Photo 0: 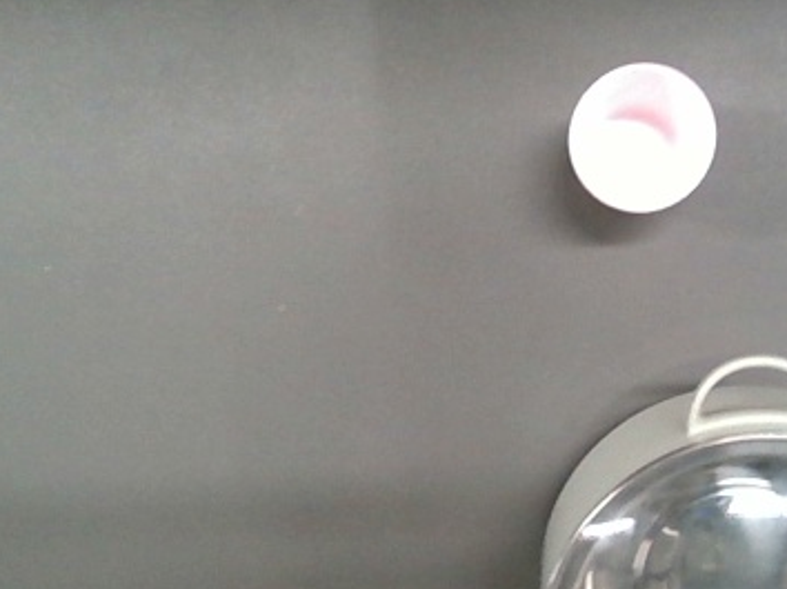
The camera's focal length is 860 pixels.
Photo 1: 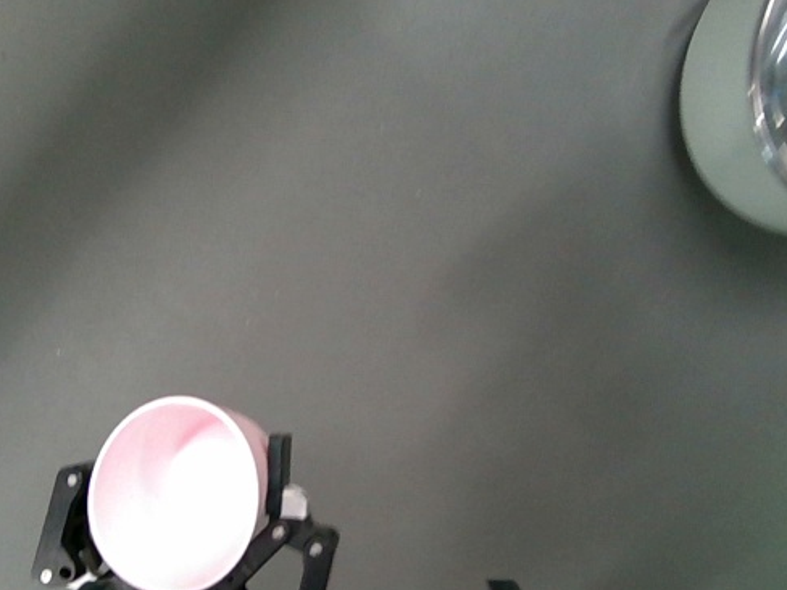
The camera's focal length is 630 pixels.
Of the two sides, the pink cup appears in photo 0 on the right.
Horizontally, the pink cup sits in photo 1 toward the left.
